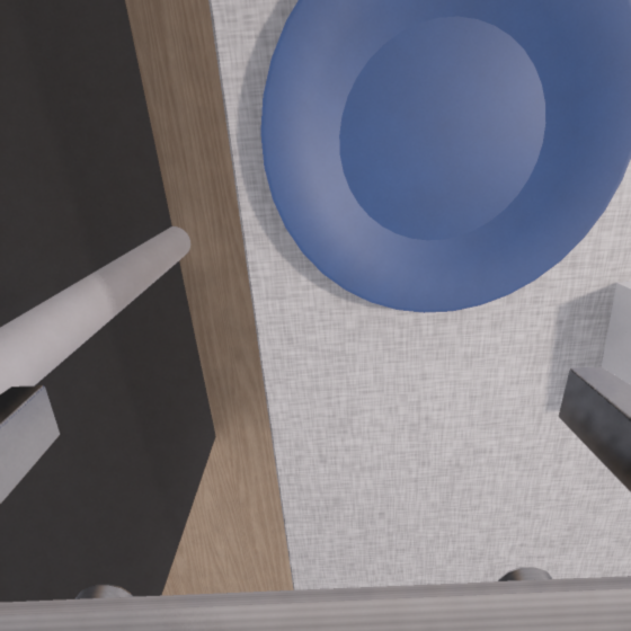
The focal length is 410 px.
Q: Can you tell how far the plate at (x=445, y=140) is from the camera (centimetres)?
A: 29.5
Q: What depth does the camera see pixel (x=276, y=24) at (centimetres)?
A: 27.2
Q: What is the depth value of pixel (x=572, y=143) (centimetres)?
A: 29.0
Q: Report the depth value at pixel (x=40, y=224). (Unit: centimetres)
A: 61.7
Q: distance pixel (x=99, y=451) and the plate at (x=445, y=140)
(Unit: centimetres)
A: 74.3
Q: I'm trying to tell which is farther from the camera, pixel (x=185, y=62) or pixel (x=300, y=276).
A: pixel (x=185, y=62)
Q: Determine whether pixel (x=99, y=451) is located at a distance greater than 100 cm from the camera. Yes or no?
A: No.
